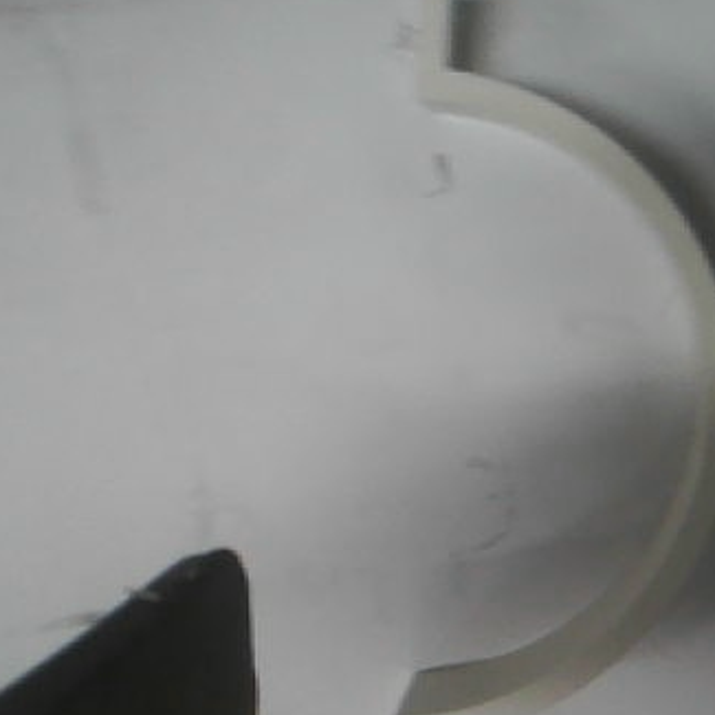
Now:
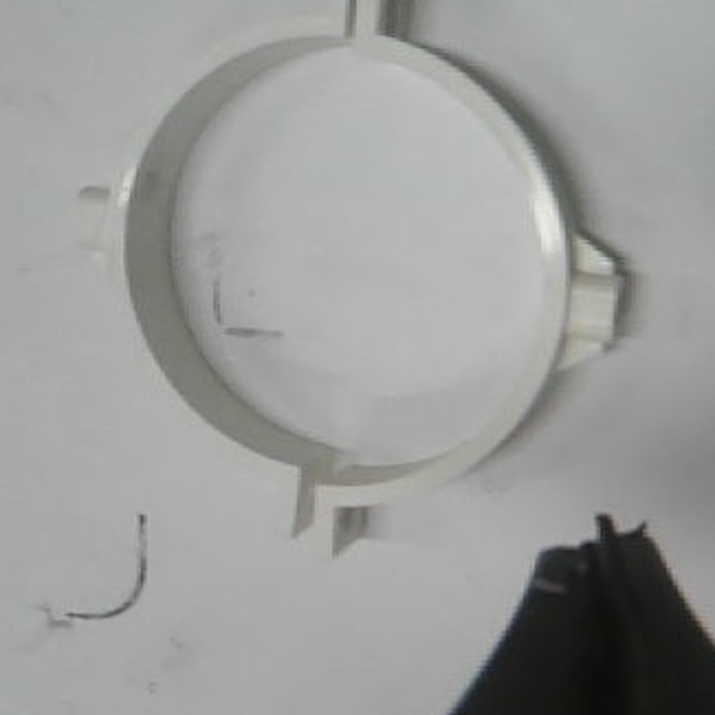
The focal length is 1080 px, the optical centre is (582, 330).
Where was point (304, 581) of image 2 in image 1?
out of view
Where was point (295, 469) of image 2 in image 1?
out of view
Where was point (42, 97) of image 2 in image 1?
out of view
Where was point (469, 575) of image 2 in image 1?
out of view
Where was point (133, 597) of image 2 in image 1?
out of view
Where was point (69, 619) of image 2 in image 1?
out of view
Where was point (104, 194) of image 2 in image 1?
out of view
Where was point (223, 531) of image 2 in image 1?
out of view
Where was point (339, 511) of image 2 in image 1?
out of view
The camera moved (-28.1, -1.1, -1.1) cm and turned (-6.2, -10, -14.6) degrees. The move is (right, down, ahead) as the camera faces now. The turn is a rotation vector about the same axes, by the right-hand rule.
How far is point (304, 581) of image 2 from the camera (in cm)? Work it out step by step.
In image 1: out of view, so can't triangulate
Depth by eye ≈ 30.4 cm
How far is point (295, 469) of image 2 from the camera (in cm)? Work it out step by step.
In image 1: out of view, so can't triangulate
Depth by eye ≈ 28.1 cm
